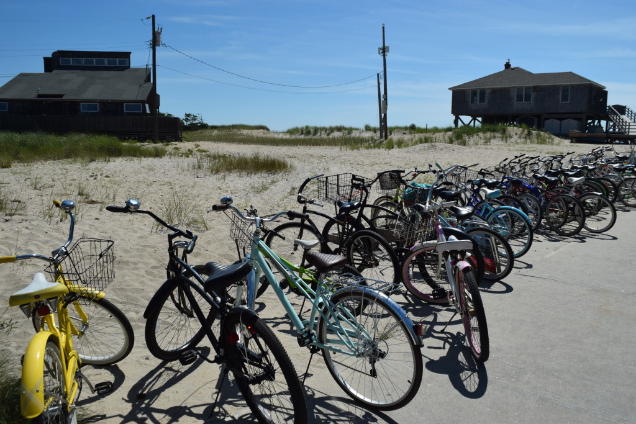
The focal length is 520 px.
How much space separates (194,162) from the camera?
53.9ft

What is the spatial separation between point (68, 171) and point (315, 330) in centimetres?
1137

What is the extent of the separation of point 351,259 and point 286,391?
8.67ft

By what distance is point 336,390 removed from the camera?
3898 millimetres

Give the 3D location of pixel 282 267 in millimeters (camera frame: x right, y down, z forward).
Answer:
(-264, 421, 3920)

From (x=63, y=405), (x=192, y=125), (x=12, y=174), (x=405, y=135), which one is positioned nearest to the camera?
(x=63, y=405)

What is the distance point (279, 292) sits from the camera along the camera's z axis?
12.0 feet

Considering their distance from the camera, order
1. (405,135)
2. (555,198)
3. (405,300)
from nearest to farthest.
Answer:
(405,300), (555,198), (405,135)

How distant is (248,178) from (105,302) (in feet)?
33.5

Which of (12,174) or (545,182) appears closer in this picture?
(545,182)

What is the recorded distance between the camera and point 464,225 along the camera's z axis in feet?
21.2

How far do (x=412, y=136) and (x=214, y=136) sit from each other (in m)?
15.8

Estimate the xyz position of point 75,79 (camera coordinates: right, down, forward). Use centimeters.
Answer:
(-1875, -1027, 4028)

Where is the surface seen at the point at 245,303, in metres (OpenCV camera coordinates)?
(-0.60, 0.76, 4.32)

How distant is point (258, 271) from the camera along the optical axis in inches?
165

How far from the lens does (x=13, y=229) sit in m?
6.98

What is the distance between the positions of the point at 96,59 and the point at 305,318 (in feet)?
157

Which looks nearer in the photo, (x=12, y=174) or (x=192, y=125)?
(x=12, y=174)

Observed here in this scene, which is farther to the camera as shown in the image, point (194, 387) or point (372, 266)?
point (372, 266)

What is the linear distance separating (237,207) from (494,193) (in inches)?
212

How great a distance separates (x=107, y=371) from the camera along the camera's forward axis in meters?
4.17

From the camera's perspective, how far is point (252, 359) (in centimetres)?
325

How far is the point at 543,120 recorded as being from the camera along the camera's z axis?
141 feet
